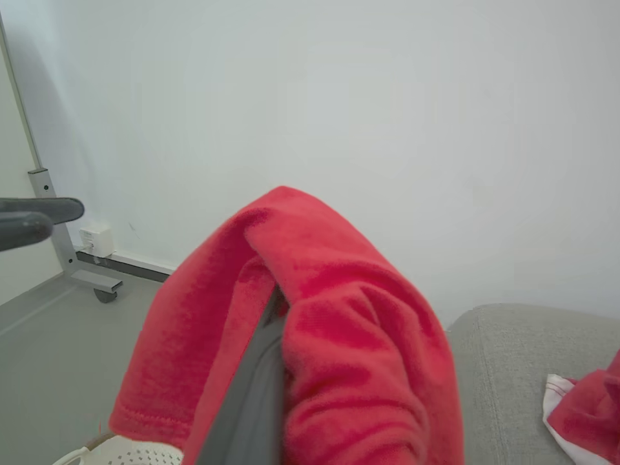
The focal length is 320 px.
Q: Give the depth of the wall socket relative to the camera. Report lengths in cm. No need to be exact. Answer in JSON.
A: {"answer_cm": 94}
